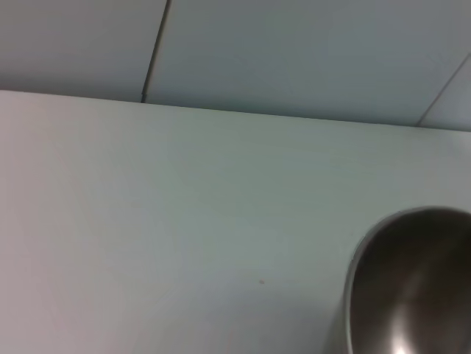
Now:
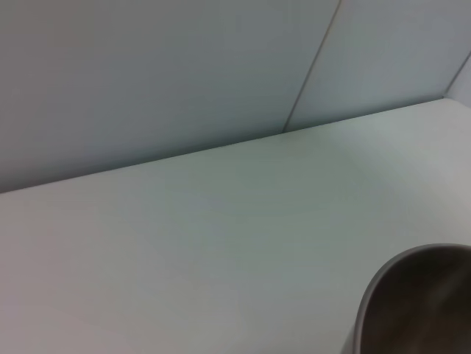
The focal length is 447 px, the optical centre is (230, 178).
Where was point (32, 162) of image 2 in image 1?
[247, 97]
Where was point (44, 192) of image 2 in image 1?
[252, 118]
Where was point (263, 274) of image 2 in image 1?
[400, 208]
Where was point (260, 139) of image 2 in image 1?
[397, 126]
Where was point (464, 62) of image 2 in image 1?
out of view
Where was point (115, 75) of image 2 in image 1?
[319, 46]
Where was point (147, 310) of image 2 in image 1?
[322, 201]
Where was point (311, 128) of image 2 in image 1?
[439, 130]
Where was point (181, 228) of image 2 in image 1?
[341, 164]
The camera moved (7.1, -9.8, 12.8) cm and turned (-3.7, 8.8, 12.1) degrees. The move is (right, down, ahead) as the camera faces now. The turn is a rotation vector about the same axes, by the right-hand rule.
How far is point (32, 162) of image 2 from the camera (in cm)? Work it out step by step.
In image 1: (247, 97)
Lens distortion: small
Without the rotation = (247, 97) rotated by (3.7, -8.8, -12.1) degrees = (157, 72)
Disparity in x = 157 − 32 = 125 px
Pixels from centre = 157 − 230 = -73 px
Depth = (focal length × move right − pixels from centre × move ahead) ÷ disparity = (447 × 7.1 − (-73) × 12.8) ÷ 125 = (3173.7 − (-934.4)) ÷ 125 = 4108.1 ÷ 125 = 32.9 cm
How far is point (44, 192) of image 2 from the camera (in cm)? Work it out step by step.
In image 1: (252, 118)
Lens distortion: small
Without the rotation = (252, 118) rotated by (3.7, -8.8, -12.1) degrees = (167, 92)
Disparity in x = 167 − 44 = 123 px
Pixels from centre = 167 − 230 = -63 px
Depth = (focal length × move right − pixels from centre × move ahead) ÷ disparity = (447 × 7.1 − (-63) × 12.8) ÷ 123 = (3173.7 − (-806.4)) ÷ 123 = 3980.1 ÷ 123 = 32.4 cm
